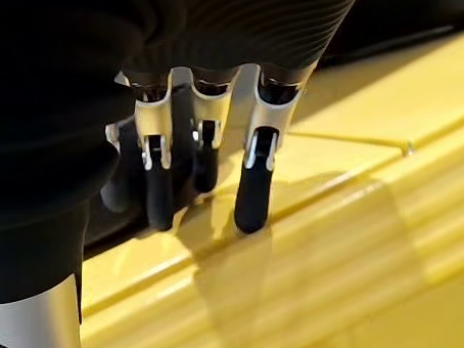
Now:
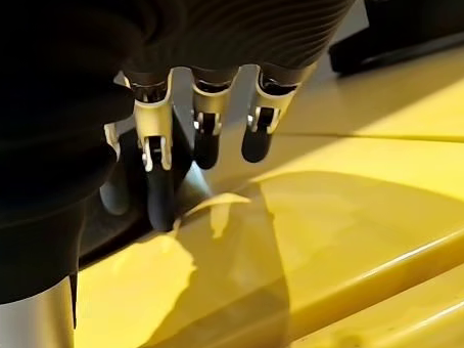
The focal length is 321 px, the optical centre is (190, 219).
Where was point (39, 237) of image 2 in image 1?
on the gripper
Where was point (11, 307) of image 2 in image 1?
on the gripper
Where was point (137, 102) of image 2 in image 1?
on the gripper
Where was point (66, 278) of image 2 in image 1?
on the gripper
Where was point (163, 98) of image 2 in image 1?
on the gripper
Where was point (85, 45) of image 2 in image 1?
on the gripper
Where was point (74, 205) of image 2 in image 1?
on the gripper
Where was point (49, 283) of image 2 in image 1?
on the gripper
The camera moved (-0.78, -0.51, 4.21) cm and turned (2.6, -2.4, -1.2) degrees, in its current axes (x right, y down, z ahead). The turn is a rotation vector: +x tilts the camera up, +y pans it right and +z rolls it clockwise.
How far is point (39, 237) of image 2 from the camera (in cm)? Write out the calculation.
In image 1: it moves with the camera, so can't triangulate
Estimated depth ≈ 6.1 cm
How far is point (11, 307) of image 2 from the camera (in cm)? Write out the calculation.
In image 1: it moves with the camera, so can't triangulate
Estimated depth ≈ 6.6 cm
